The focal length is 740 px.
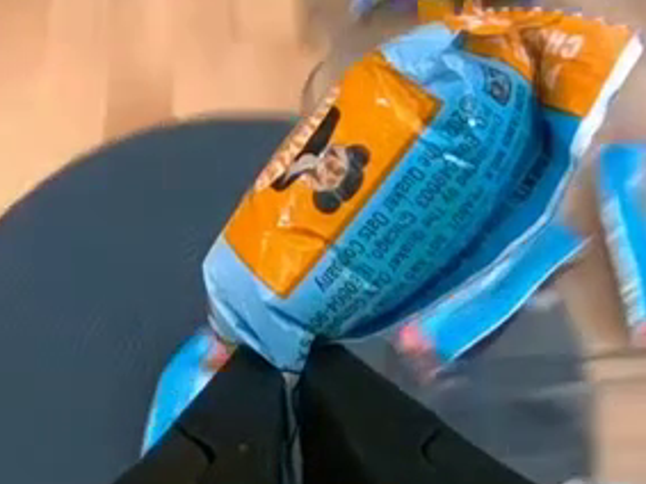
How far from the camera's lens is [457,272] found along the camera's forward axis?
0.099 m

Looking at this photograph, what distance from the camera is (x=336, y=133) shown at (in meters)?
0.098

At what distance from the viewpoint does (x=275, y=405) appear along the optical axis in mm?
82

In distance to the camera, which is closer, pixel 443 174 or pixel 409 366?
pixel 443 174

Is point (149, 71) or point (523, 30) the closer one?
point (523, 30)

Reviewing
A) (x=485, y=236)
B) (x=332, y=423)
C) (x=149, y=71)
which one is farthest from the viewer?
(x=149, y=71)

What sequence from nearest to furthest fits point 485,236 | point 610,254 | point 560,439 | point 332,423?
1. point 332,423
2. point 485,236
3. point 560,439
4. point 610,254

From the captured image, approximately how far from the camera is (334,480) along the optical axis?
2.92 inches

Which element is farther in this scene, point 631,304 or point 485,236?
point 631,304

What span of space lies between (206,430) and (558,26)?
6.7 cm

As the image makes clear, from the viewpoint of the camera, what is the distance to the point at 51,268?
43.0 cm

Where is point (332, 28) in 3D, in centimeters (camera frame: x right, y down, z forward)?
(0.4, -15.4, 54.1)

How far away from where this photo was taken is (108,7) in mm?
545

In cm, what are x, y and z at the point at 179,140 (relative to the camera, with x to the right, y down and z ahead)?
(-9.6, -6.8, 48.3)

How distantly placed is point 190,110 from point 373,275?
0.426m

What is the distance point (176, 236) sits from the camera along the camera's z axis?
0.447 m

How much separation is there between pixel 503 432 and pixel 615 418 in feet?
0.195

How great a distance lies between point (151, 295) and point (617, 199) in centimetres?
26.8

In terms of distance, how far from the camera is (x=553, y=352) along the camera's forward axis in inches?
16.73

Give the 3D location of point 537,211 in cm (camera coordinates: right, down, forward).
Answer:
(2.7, -0.4, 10.1)

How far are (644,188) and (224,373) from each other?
1.354 ft

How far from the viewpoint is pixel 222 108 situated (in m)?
0.502
